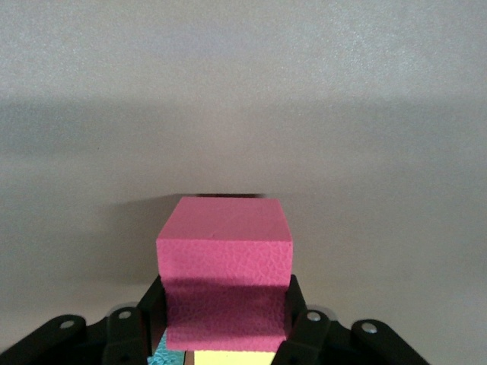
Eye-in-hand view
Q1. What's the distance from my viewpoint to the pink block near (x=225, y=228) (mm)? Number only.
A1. 141

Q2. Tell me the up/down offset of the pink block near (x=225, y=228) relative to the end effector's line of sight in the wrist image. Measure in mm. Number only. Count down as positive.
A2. -44

